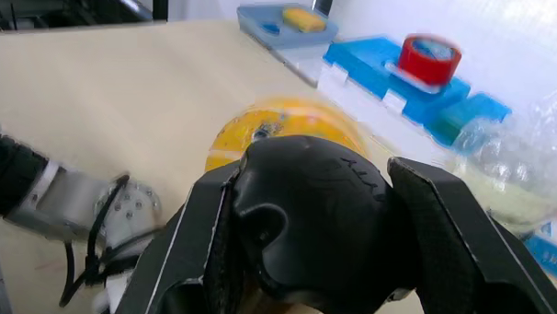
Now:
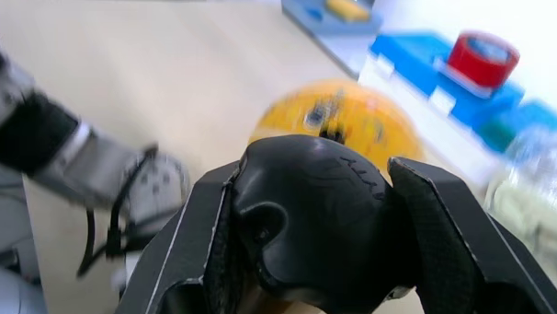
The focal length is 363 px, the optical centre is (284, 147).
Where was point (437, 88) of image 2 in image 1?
[389, 90]
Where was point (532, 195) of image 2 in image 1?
[480, 181]
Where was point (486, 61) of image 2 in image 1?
[432, 60]
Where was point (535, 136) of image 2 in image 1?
[479, 127]
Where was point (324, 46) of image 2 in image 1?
[282, 58]
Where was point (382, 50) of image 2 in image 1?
[336, 58]
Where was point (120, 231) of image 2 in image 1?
[98, 258]
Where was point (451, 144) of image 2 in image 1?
[407, 141]
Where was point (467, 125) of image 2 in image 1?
[418, 122]
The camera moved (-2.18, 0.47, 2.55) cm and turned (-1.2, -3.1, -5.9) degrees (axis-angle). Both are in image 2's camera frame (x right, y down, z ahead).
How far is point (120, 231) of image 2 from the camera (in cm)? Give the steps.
Same point in image 1: (98, 258)
Lens distortion: small
Corrected for the turn = (98, 258) rotated by (1.2, 3.1, 5.9) degrees = (113, 229)
Shift in x = 113 - 120 = -7 px, too small to triangulate
Estimated depth ≈ 27.3 cm
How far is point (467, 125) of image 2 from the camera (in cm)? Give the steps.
Same point in image 1: (418, 122)
Lens distortion: small
Corrected for the turn = (418, 122) rotated by (1.2, 3.1, 5.9) degrees = (443, 129)
Shift in x = 443 - 467 = -24 px
Pixels from centre = 443 - 284 = 159 px
Depth = (focal length * move right - pixels from centre * move ahead) / shift = (363 * (-2.18) - 159 * 2.55) / (-24) = (-791.34 - 405.45) / (-24) = -1196.79 / (-24) = 49.9 cm
